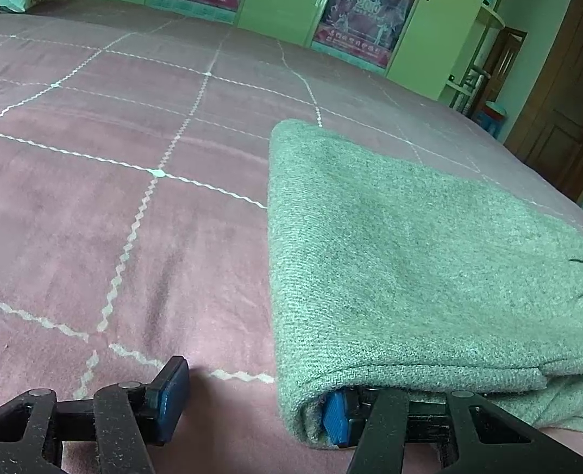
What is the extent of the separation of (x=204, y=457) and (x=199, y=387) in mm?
30

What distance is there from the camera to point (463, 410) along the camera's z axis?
8.6 cm

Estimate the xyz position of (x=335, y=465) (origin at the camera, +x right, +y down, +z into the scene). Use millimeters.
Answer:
(18, 85, 135)

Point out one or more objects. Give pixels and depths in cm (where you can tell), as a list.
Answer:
- grey pants (414, 265)
- pink bedspread (34, 200): 19.5 cm

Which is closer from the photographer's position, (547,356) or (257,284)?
(547,356)

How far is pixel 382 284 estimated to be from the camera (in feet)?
0.535

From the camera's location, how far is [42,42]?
0.460m

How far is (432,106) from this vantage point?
3.913 ft

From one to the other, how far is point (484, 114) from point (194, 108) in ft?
18.388

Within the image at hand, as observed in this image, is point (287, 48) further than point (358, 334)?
Yes

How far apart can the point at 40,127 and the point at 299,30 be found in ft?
5.715

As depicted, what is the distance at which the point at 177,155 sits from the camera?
297 mm

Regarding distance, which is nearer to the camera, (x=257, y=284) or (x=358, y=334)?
(x=358, y=334)

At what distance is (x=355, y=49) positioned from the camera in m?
1.826

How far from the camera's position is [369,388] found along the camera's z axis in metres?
0.115

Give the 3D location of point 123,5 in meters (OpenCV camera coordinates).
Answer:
(-0.473, -0.699, 0.993)

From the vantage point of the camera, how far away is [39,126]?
266 mm

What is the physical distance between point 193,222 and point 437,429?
0.589 feet
